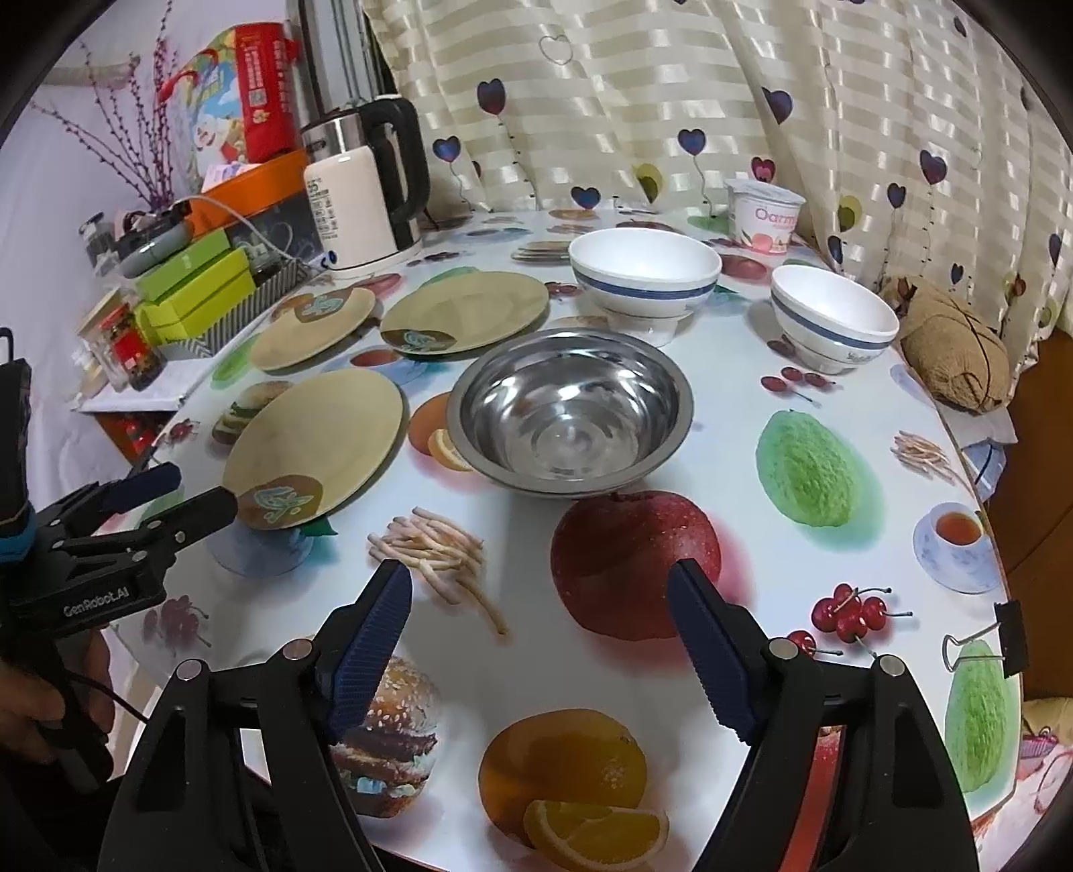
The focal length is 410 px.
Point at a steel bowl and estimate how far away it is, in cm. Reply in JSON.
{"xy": [556, 413], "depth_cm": 25.1}
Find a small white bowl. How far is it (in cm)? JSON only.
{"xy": [631, 264], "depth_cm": 30.2}
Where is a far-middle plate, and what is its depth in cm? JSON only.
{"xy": [460, 313], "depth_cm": 35.3}
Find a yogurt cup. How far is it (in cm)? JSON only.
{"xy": [765, 210], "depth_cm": 39.3}
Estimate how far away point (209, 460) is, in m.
0.28
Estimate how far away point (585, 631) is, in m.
0.17
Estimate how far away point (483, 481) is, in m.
0.23
